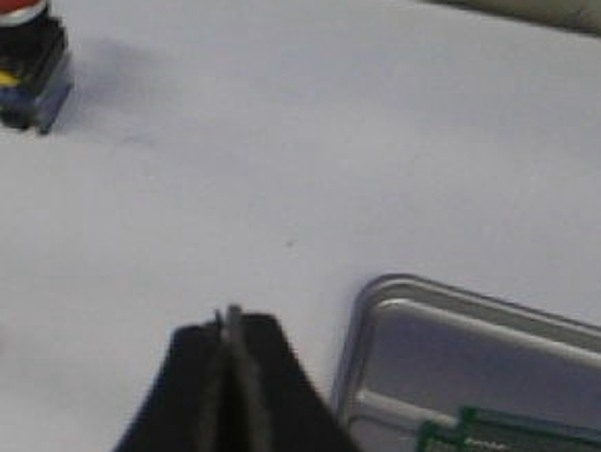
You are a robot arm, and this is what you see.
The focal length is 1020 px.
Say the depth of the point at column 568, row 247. Approx. 41.0 cm.
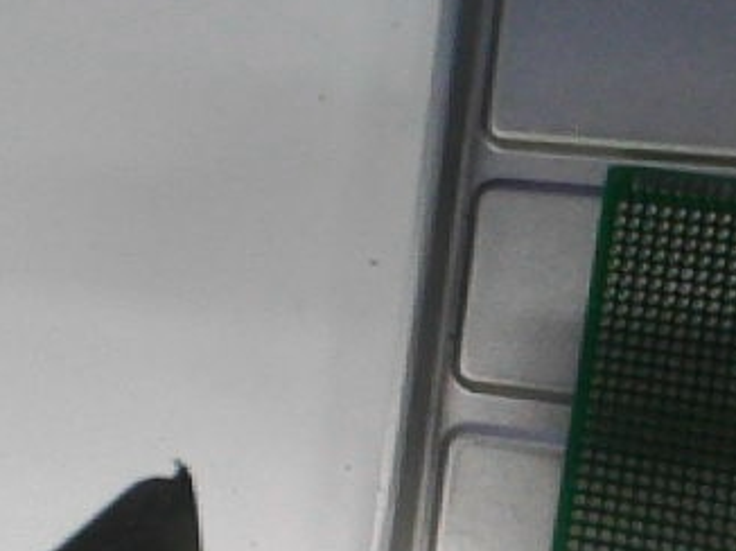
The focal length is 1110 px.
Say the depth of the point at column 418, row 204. Approx. 20.6 cm.
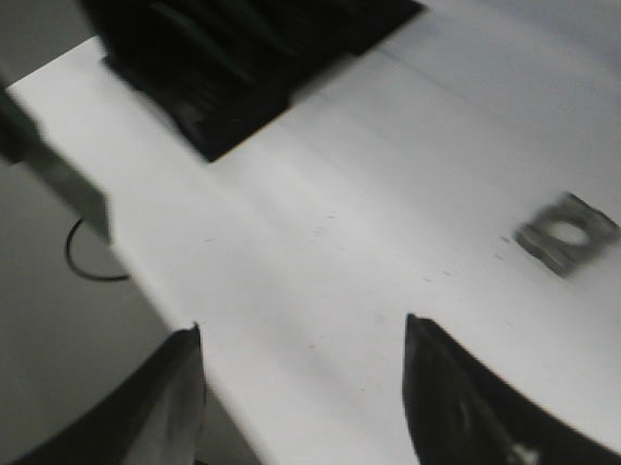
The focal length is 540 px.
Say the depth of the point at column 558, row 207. Approx. 37.3 cm.
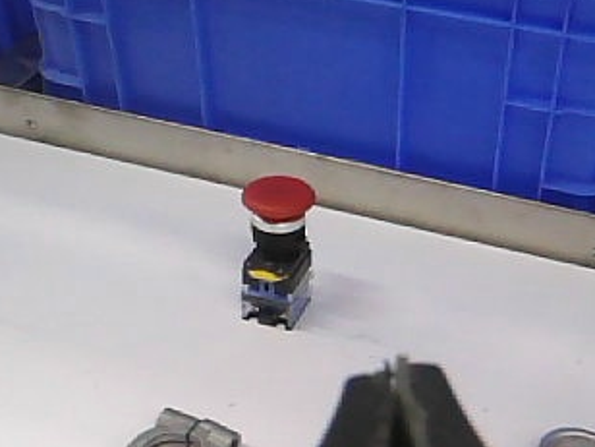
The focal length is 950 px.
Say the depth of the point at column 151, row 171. Approx. 67.2 cm.
